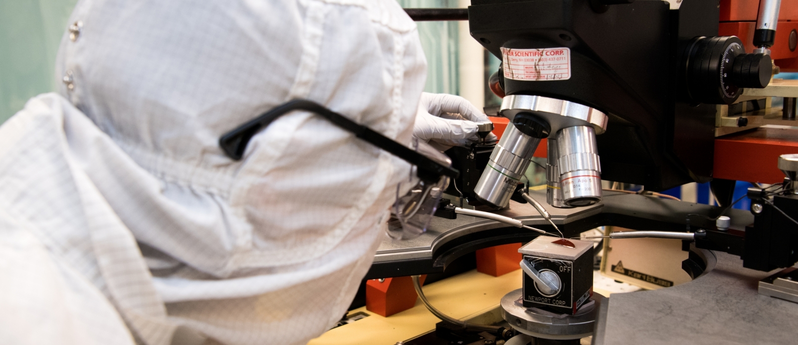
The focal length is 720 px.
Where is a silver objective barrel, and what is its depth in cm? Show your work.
Pixel: (506, 167)
Endpoints: (488, 203), (523, 133)
Size in the image = √((523 − 488)² + (203 − 133)²) = 78 px
True size ≈ 5.8 cm
Distance = focal length × true size ÷ size in the image = 720 × 5.8 ÷ 78 = 53.5 cm
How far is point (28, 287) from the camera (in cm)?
29.8
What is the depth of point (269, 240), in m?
0.35
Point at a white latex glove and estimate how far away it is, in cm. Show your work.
Pixel: (448, 121)
Endpoints: (416, 115), (496, 137)
Size in the image = √((496 − 416)² + (137 − 115)²) = 83 px
True size ≈ 7.7 cm
Distance = focal length × true size ÷ size in the image = 720 × 7.7 ÷ 83 = 66.8 cm
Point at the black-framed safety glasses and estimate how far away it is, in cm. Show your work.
Pixel: (408, 190)
Endpoints: (255, 118), (441, 192)
Size in the image = √((441 − 255)² + (192 − 118)²) = 200 px
True size ≈ 10.7 cm
Distance = focal length × true size ÷ size in the image = 720 × 10.7 ÷ 200 = 38.5 cm
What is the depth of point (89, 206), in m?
0.32
